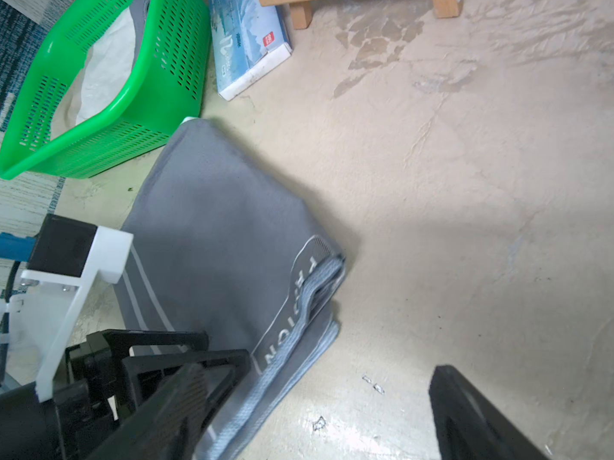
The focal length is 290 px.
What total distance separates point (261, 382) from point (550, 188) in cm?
23.2

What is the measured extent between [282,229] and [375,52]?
17.5 cm

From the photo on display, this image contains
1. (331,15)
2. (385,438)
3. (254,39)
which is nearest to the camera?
(385,438)

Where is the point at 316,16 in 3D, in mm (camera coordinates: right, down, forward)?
(11, -219, 311)

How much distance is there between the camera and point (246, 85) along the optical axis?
1.116 feet

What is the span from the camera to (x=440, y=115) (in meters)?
0.216

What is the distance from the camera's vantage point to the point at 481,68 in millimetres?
207

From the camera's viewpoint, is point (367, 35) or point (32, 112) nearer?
point (367, 35)

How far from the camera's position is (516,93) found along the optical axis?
0.191 meters

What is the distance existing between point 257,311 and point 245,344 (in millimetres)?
26

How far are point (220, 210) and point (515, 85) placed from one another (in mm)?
266

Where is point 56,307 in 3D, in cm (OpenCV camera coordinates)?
(-15.0, 4.3, 18.0)

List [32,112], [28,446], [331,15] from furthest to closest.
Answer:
1. [32,112]
2. [331,15]
3. [28,446]

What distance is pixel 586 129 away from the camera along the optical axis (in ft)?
0.549

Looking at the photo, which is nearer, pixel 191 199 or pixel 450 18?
pixel 450 18

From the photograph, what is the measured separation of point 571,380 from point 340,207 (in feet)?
0.560

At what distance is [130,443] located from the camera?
0.218 ft

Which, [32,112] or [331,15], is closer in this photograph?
[331,15]

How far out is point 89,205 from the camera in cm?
48.5

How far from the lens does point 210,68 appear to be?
1.281 feet

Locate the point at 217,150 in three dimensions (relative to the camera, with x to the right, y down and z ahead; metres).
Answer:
(-0.095, -0.080, 0.311)

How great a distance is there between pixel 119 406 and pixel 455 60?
321mm

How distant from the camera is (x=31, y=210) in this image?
22.65 inches
